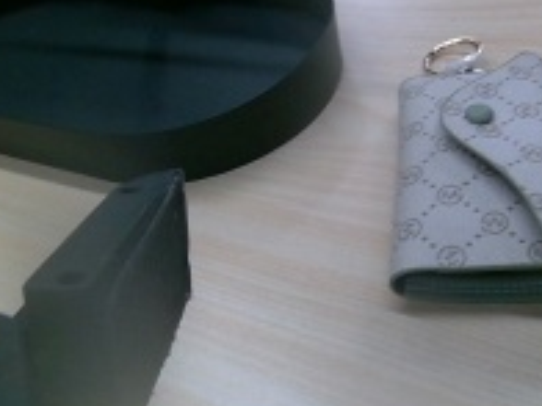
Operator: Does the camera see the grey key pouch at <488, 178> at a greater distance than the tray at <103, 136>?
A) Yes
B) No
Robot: B
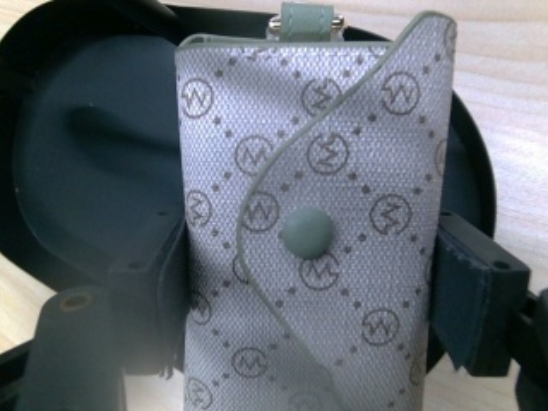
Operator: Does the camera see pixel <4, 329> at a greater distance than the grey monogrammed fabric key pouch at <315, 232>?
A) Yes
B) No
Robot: A
